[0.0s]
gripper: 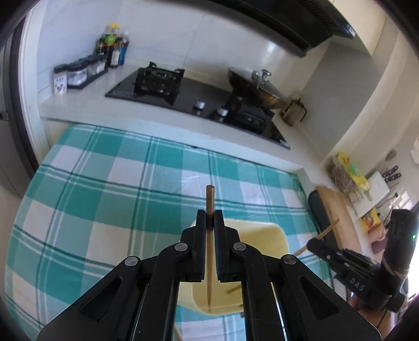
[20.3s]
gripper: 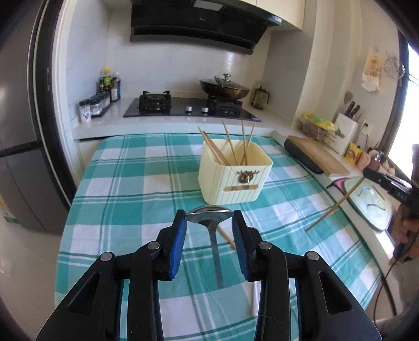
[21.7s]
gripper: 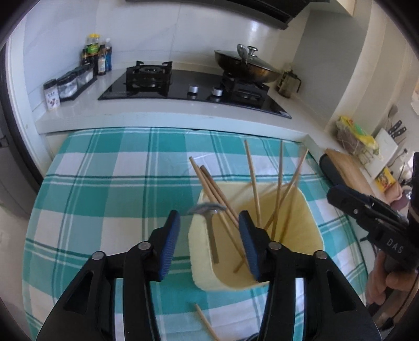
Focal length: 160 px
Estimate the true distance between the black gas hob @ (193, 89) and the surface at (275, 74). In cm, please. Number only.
35.6
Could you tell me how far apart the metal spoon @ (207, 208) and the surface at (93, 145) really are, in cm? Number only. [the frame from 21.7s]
37.0
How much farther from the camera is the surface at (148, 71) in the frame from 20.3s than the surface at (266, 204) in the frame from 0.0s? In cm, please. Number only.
47.5
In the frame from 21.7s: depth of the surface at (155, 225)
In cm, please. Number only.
26.4
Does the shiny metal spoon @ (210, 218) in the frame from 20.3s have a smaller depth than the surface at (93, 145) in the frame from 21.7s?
Yes.
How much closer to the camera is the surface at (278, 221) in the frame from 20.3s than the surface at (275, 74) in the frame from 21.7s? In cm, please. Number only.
15.0
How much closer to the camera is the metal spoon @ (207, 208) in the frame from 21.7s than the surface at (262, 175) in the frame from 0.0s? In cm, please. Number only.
35.1
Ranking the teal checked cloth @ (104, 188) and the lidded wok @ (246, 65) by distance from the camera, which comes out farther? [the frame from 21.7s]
lidded wok
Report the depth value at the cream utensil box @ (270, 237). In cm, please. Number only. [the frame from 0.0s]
23.7
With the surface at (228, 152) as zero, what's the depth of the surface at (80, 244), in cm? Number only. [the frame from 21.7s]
-24.2
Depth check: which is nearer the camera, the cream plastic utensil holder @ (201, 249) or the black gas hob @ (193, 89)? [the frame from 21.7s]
cream plastic utensil holder
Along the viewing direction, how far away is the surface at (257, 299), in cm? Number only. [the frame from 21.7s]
20.5
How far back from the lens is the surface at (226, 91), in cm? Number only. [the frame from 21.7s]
60.4
